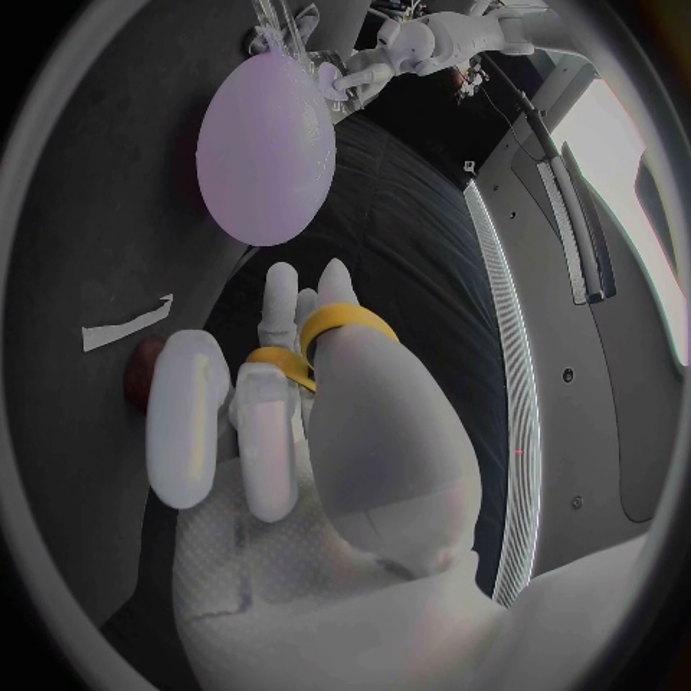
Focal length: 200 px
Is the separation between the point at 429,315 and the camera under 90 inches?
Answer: Yes.
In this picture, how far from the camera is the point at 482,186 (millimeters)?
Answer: ~1825 millimeters.
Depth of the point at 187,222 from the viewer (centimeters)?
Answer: ~19.0 centimeters.
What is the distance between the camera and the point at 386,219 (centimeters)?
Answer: ~123.4 centimeters.
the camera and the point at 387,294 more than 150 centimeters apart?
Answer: No.
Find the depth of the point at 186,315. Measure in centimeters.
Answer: ~25.7 centimeters.
